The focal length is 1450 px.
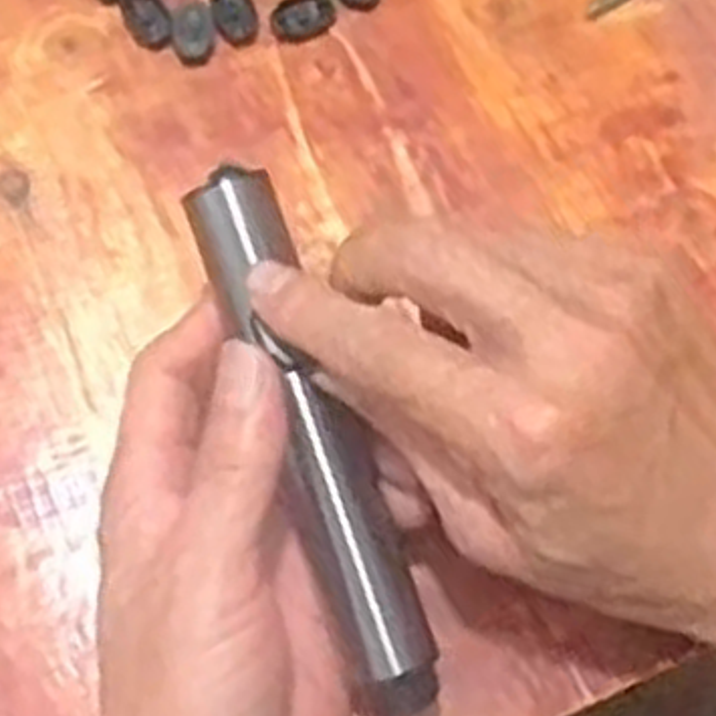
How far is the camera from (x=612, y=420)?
0.346 metres

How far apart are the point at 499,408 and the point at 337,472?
72 mm

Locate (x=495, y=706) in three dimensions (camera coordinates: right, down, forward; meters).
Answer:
(0.039, 0.099, 0.430)

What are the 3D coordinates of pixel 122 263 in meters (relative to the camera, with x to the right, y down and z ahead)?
(-0.075, -0.030, 0.460)

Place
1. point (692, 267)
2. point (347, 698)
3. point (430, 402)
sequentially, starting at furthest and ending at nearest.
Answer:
1. point (692, 267)
2. point (347, 698)
3. point (430, 402)

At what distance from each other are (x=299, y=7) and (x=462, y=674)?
0.727 feet

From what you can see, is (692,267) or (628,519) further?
(692,267)

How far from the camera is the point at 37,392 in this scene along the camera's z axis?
1.467ft

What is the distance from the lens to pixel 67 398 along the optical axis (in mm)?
447

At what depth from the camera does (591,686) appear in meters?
0.432

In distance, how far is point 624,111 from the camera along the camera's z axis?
484 millimetres

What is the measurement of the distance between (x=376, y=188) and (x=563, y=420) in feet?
0.498

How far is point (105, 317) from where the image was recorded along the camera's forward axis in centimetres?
45.5

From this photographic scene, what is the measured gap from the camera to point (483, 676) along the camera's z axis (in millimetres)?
431

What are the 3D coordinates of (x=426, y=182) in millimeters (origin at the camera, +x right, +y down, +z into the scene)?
(22, -57, 473)

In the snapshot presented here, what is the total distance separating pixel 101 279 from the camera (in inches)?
18.03

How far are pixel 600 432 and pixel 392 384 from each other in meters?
0.051

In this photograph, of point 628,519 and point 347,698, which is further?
point 347,698

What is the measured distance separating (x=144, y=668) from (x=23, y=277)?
0.150 m

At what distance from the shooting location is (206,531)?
36.4 cm

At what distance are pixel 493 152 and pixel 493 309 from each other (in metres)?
0.140

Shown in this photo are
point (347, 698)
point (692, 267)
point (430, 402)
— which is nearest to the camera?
point (430, 402)

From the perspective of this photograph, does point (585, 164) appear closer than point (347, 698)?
No
